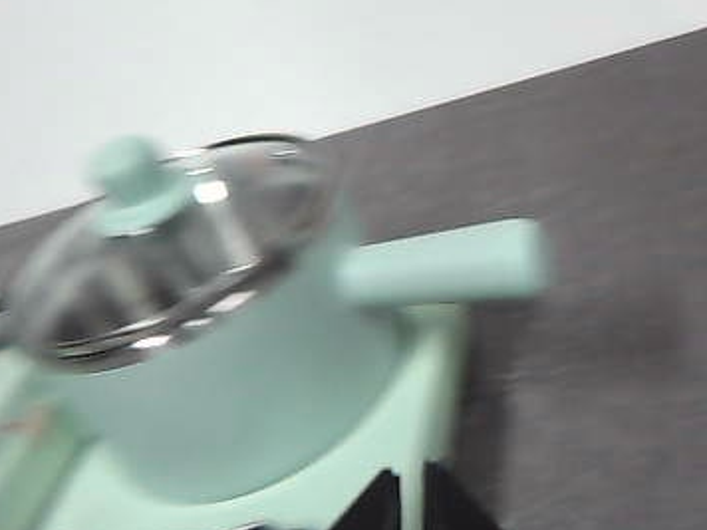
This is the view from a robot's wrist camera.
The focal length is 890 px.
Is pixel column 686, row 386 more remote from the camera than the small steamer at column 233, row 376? yes
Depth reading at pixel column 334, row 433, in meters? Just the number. 0.382
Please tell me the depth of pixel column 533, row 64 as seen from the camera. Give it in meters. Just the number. 0.758
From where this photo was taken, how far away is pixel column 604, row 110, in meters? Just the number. 0.661
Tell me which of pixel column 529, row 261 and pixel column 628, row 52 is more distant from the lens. pixel column 628, row 52
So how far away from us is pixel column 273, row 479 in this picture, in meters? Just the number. 0.379
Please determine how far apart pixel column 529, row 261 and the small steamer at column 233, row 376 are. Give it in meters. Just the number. 0.123
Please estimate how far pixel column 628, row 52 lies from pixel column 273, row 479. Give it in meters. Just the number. 0.511
